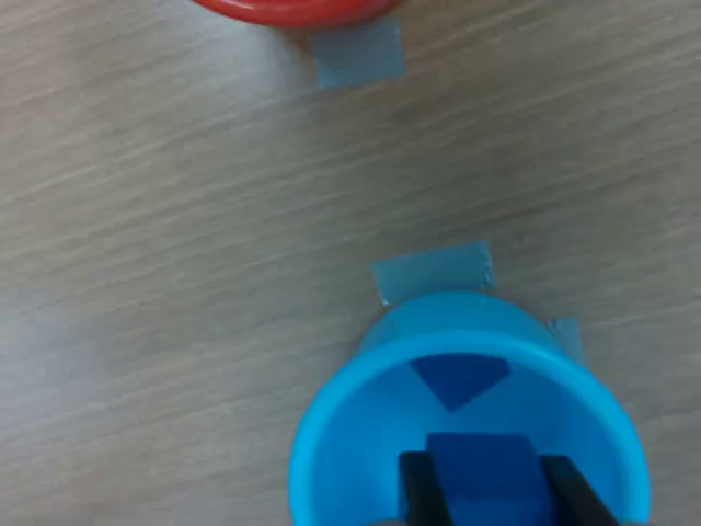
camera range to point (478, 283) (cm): 24.9
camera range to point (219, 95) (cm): 24.6
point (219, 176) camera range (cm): 25.3
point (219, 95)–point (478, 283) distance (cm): 11.8
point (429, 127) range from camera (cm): 23.8
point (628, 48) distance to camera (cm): 22.4
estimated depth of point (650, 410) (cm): 25.2
